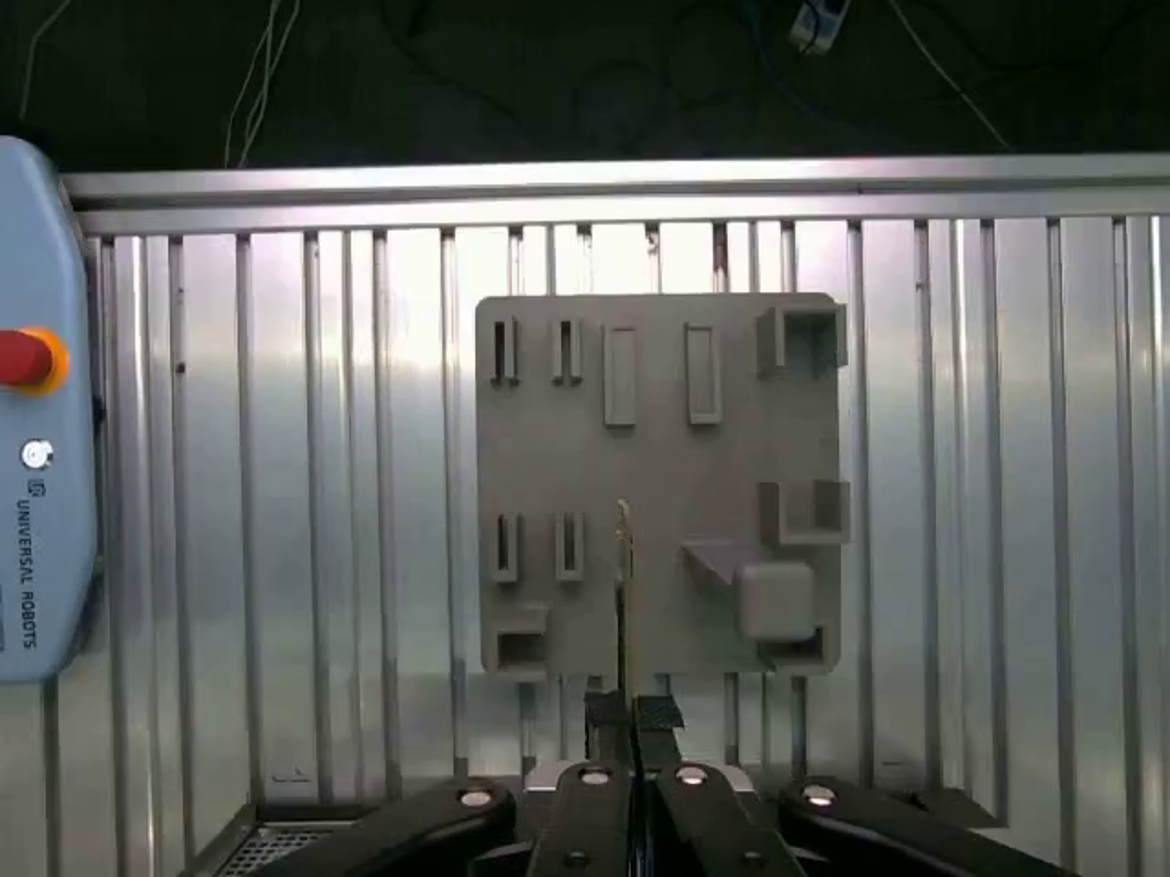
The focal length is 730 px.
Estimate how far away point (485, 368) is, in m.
0.392
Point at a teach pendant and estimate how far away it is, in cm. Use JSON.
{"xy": [39, 422], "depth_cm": 38.6}
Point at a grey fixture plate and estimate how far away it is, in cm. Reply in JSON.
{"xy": [547, 439], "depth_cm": 41.4}
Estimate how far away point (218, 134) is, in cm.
124.3
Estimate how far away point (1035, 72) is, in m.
1.261
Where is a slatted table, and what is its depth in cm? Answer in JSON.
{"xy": [1022, 457], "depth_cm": 42.4}
